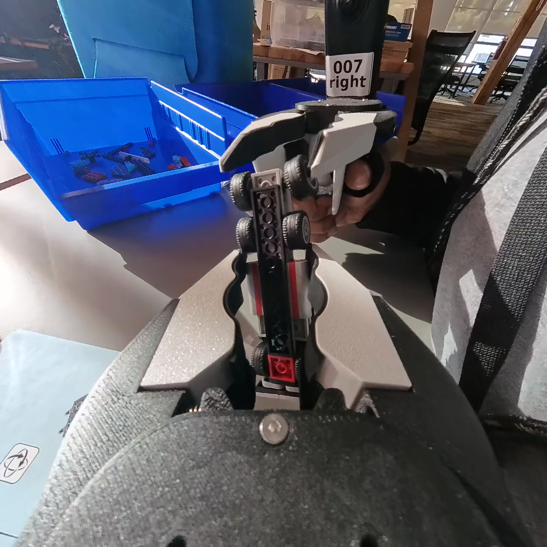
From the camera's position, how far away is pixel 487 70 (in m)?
4.101

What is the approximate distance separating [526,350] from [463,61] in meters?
7.376

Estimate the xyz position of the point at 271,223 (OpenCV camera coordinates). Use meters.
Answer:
(-0.001, -0.026, 0.120)

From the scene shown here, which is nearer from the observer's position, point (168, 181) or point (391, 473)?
point (391, 473)

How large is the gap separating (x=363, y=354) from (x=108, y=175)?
18.04 inches

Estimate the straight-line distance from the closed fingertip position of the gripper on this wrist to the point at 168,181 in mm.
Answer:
211

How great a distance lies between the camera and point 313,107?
18.5 centimetres

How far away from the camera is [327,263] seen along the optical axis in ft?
0.377

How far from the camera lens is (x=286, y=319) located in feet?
0.410

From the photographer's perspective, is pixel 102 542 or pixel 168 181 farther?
pixel 168 181

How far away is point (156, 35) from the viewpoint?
16.55 inches

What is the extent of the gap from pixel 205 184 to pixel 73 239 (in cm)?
17.0

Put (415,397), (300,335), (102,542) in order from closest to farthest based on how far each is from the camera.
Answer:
(102,542)
(415,397)
(300,335)

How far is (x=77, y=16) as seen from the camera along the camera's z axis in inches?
16.95

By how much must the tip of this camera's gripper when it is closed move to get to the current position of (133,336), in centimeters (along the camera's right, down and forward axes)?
(-11.7, 6.9, 3.9)

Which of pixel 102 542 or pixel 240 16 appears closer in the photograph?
pixel 102 542

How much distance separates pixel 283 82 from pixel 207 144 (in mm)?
375

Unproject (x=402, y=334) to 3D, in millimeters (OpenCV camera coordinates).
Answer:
(43, 20, 77)

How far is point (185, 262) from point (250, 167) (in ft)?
0.594

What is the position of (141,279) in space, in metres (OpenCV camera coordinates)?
(-0.134, 0.006, 0.234)

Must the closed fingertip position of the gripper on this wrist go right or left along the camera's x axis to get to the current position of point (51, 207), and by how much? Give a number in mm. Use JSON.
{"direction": "left", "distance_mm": 294}

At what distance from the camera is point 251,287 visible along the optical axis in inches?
5.25

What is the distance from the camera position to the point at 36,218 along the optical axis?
0.286m

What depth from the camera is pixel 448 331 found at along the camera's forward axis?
0.172m

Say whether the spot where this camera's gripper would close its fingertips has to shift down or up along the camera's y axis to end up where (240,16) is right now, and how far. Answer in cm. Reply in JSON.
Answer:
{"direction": "up", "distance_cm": 52.8}

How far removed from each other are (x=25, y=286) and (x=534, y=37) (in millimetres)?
7504

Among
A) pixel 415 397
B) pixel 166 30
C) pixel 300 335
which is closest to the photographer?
pixel 415 397
